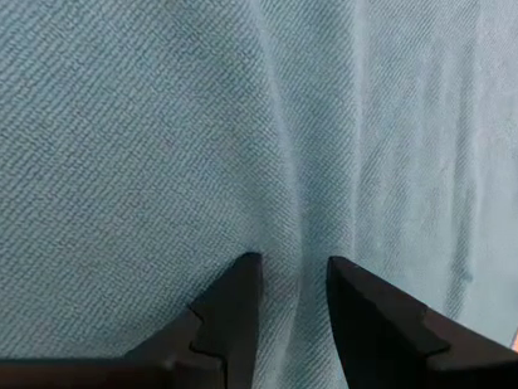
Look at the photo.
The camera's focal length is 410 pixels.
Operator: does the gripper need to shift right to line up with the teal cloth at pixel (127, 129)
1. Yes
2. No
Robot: 2. No
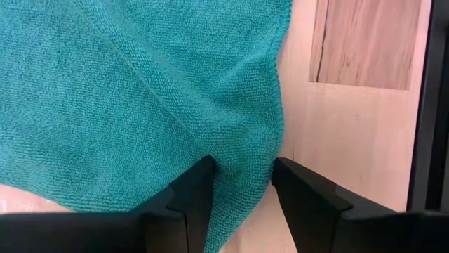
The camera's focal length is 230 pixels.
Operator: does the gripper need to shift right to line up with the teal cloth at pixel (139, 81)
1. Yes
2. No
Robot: 2. No
